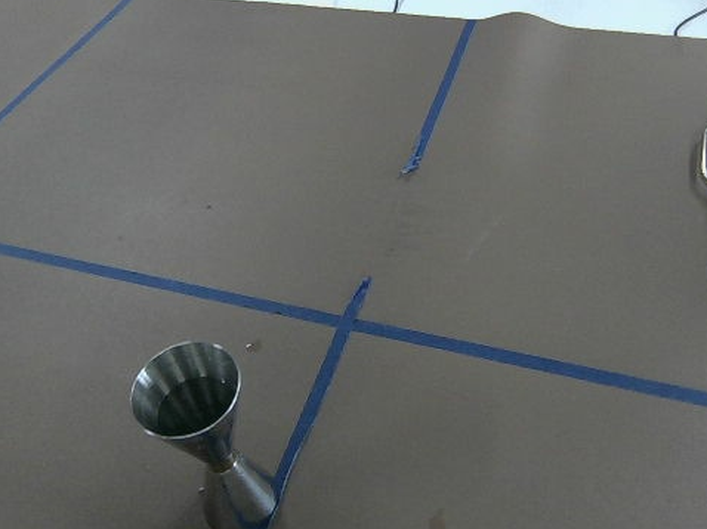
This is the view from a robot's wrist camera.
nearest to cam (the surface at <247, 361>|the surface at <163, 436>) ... surface at <163, 436>
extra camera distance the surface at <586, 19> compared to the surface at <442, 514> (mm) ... 521
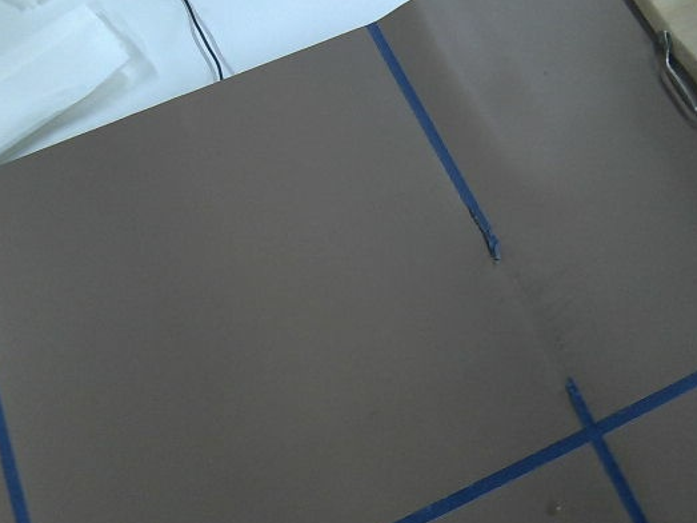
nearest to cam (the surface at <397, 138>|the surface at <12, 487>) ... surface at <12, 487>
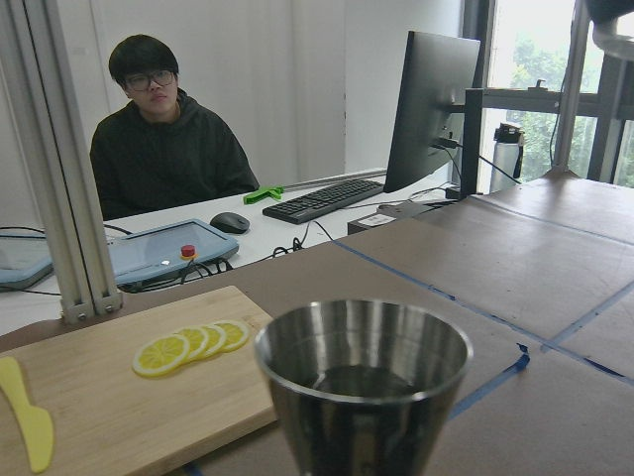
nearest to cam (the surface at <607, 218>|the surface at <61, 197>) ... surface at <61, 197>
